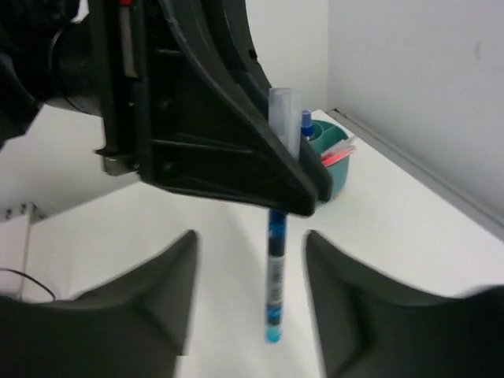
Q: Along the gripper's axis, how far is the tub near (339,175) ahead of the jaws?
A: 10.7 in
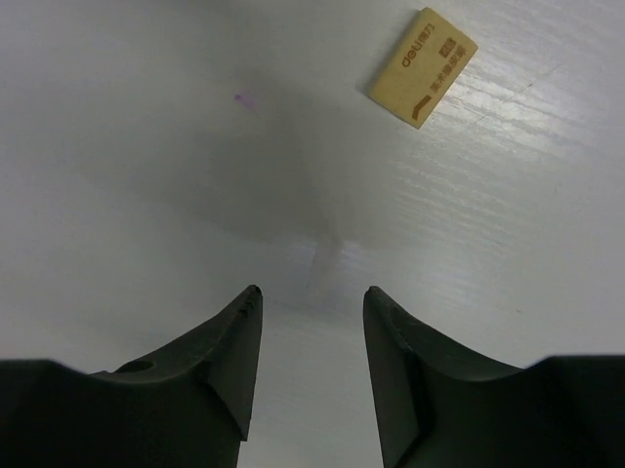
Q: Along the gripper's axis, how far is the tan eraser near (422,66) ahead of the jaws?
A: 1.8 in
